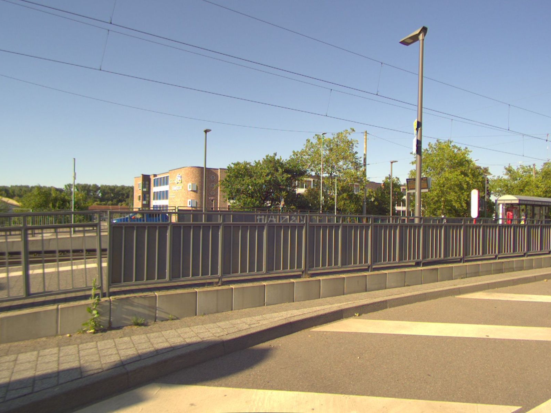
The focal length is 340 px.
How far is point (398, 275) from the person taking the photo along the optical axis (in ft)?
20.7

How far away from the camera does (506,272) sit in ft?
25.7

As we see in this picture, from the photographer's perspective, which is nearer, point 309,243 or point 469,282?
point 309,243

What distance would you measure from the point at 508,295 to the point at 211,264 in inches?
219

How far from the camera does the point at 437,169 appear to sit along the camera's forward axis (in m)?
55.2

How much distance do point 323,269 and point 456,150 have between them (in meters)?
48.1

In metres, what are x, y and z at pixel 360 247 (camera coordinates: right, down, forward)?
(1.48, 0.69, 6.01)

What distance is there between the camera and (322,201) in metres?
39.3

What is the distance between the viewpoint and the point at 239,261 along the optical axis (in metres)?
4.71

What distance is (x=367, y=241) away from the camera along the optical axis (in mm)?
6148

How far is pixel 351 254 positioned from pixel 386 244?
83cm

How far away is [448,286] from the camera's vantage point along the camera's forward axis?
21.2ft

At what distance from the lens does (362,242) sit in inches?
236

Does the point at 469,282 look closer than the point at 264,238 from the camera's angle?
No

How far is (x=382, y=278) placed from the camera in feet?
19.8

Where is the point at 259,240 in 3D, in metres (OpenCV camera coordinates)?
(-0.24, 0.46, 4.85)

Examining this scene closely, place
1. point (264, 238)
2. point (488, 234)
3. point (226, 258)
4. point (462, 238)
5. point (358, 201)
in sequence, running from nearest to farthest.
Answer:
point (226, 258) < point (264, 238) < point (462, 238) < point (488, 234) < point (358, 201)

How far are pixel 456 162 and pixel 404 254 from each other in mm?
48834

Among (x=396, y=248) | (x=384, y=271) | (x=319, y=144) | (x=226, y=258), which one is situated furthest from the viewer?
(x=319, y=144)

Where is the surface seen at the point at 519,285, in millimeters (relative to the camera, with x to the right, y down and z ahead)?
(5138, 1597, 7317)

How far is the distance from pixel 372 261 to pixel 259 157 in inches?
1231

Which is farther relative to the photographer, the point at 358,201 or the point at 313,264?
the point at 358,201

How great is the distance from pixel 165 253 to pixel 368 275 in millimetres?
3458
